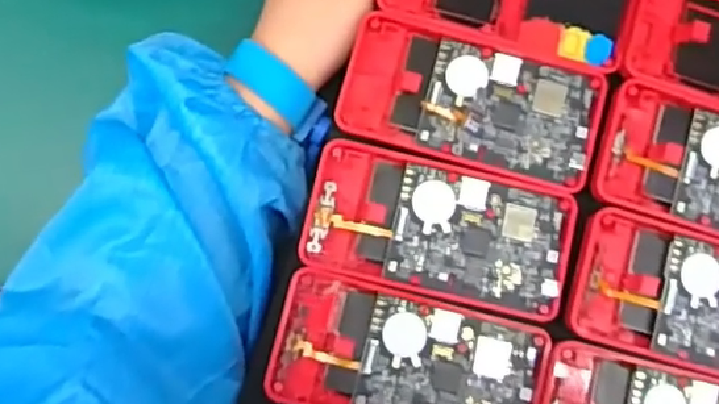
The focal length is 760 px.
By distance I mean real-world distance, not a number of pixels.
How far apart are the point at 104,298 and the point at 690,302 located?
270 millimetres

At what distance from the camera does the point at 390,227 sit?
13.90 inches

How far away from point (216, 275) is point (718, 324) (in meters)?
0.237

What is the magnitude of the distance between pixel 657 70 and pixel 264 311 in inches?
8.96

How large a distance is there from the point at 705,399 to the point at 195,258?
0.244m

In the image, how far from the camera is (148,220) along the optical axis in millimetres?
348

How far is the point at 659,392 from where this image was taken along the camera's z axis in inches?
13.69

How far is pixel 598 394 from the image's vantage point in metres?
0.353

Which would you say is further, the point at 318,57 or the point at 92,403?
the point at 318,57

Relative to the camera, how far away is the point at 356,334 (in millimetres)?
358

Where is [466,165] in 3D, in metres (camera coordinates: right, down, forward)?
(0.051, -0.018, 0.357)

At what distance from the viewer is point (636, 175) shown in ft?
1.190

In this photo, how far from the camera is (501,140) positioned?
0.361m

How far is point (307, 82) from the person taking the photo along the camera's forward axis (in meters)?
0.373

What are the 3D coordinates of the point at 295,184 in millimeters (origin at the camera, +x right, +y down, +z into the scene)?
(-32, -9, 381)

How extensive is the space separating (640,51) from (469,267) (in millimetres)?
135

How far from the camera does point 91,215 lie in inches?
14.10

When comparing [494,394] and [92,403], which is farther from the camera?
[494,394]

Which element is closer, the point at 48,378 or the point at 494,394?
the point at 48,378

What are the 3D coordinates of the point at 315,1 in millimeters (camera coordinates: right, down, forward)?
(-22, -99, 372)

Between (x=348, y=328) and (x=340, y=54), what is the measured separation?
0.133m
